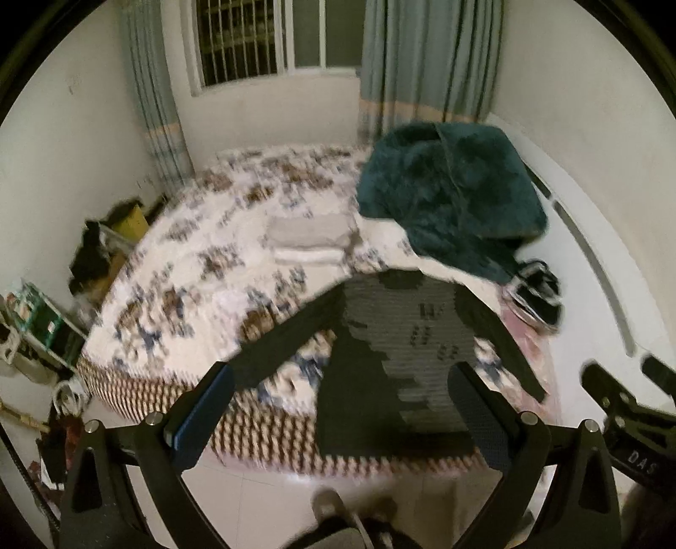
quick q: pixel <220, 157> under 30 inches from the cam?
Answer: no
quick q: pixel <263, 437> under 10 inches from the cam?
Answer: no
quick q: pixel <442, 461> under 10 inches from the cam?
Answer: no
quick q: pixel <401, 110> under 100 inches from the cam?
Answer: yes
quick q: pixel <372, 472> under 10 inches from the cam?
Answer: no
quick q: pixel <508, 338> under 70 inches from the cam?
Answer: yes
